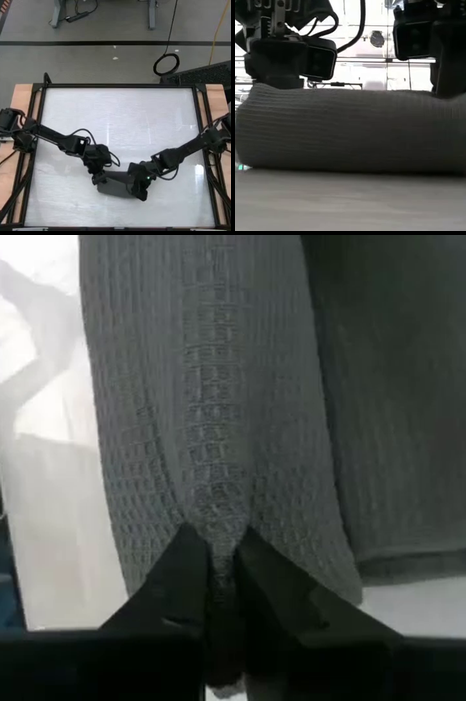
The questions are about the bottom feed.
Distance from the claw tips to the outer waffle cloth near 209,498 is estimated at 1.6 centimetres.
